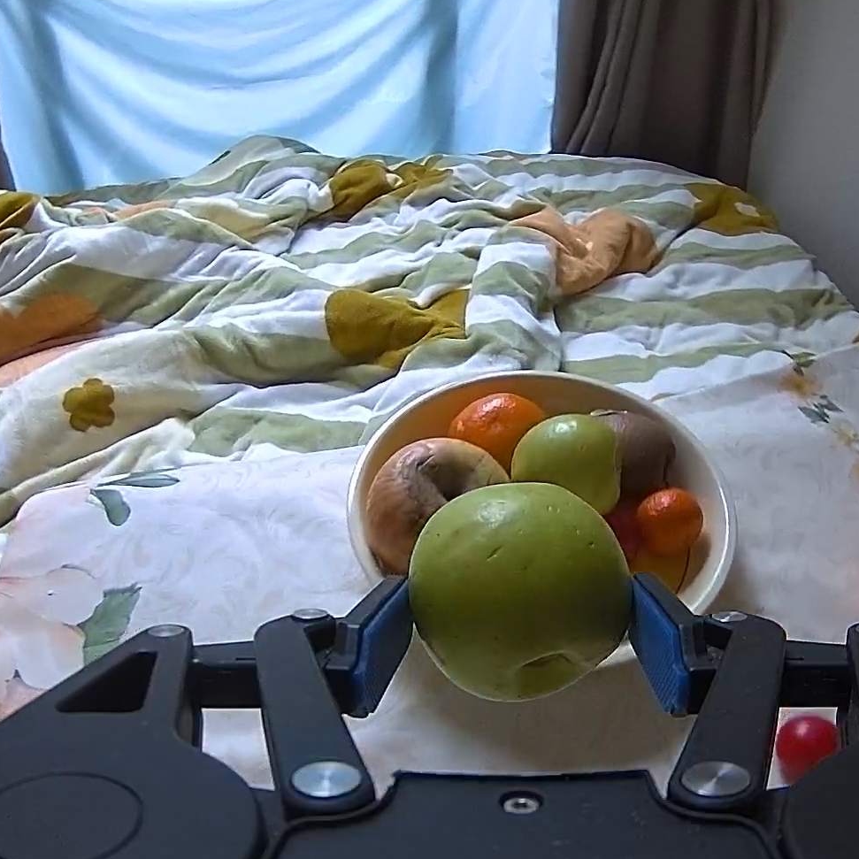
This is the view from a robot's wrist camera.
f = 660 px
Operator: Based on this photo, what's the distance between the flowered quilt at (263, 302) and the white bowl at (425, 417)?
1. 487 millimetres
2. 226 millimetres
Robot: 1
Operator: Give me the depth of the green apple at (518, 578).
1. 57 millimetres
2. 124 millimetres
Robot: 2
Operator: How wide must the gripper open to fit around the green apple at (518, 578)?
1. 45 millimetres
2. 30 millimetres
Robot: 1
